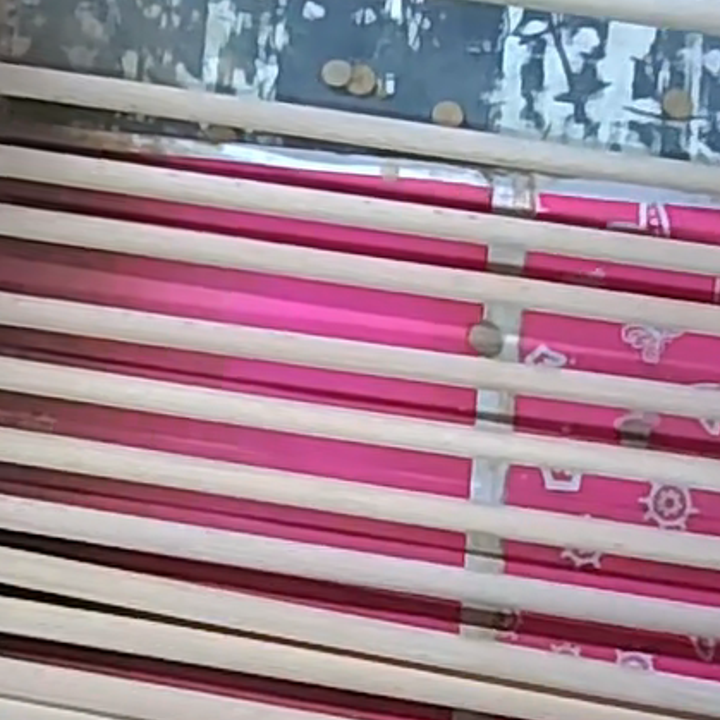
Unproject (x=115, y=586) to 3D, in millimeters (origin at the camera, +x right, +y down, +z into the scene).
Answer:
(-74, 68, 342)

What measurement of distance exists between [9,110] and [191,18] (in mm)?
68

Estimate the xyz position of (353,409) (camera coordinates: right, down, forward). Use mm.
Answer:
(-2, 16, 353)

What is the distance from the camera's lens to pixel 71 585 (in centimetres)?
34.0

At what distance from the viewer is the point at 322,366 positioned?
352 millimetres

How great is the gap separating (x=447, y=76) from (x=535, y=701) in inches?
8.09

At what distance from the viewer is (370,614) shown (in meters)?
0.351

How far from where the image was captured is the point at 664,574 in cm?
35.4

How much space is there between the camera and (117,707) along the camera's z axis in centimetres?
34.2

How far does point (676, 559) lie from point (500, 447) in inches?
2.66

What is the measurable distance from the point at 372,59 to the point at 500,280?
0.088 meters

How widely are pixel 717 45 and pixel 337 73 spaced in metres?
0.133

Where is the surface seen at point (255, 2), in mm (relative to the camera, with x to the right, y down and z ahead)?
(-36, -122, 357)

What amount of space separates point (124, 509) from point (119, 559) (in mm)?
15

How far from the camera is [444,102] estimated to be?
0.356m

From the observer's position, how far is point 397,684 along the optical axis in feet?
1.144

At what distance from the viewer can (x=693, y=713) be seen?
0.352 metres

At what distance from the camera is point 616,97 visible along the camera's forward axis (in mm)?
358
